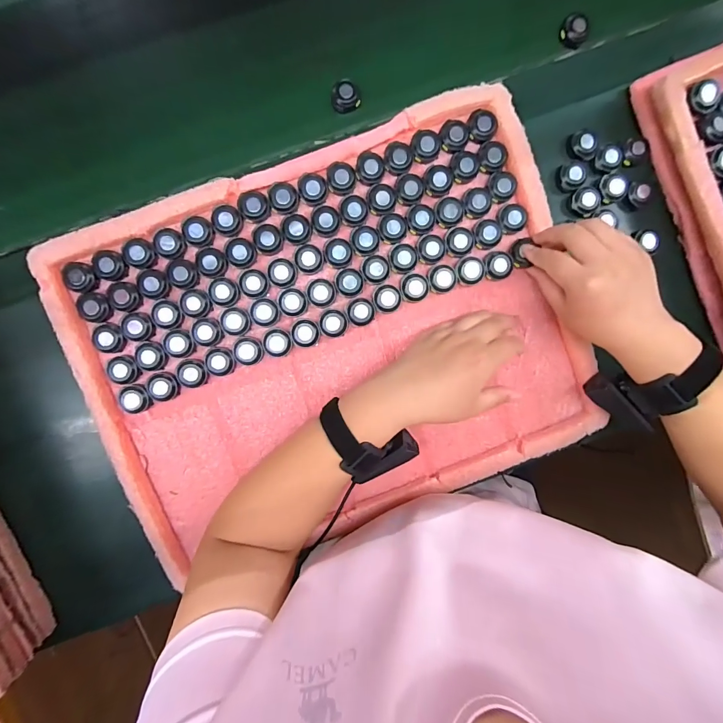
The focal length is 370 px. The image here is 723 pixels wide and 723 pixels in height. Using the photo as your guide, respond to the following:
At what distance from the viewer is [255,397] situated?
1.284 feet

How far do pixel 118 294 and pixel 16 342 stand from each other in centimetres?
15.1

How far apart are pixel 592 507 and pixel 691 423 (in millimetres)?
285

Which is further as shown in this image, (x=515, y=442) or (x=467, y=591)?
(x=515, y=442)

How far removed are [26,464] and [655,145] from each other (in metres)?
0.764

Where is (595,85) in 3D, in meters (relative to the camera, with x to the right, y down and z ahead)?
(0.258, -0.305, 0.410)

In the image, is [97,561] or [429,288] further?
[97,561]

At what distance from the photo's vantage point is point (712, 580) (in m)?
0.252

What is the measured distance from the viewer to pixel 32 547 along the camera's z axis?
403 mm

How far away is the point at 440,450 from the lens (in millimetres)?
403

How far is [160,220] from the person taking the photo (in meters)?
0.362

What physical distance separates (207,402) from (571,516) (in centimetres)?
57.1

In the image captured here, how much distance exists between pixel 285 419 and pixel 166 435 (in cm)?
12.5

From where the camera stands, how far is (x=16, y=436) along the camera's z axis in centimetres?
40.8

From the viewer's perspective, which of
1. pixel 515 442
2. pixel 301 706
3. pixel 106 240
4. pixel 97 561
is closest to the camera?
pixel 301 706

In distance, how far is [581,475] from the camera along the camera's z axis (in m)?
0.568

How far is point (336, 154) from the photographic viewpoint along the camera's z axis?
1.227ft

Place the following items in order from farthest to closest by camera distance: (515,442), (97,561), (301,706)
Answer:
(97,561) → (515,442) → (301,706)

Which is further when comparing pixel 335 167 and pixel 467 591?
pixel 335 167

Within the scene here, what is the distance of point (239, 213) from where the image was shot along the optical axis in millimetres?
370

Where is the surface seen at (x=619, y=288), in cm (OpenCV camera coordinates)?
(21.9, -6.2, 31.4)

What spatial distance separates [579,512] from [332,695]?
1.669ft

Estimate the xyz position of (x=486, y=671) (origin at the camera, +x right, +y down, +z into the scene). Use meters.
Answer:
(0.075, 0.186, 0.223)
